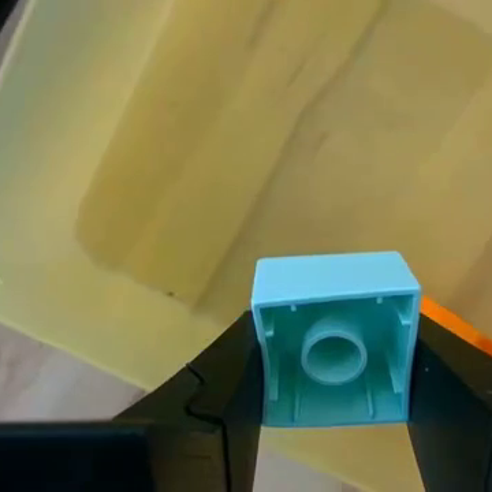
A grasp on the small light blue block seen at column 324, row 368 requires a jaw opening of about 3.1 centimetres.
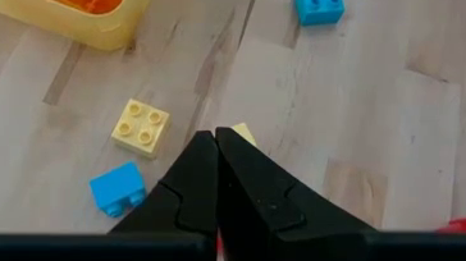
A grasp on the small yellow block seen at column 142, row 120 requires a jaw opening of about 3.2 centimetres.
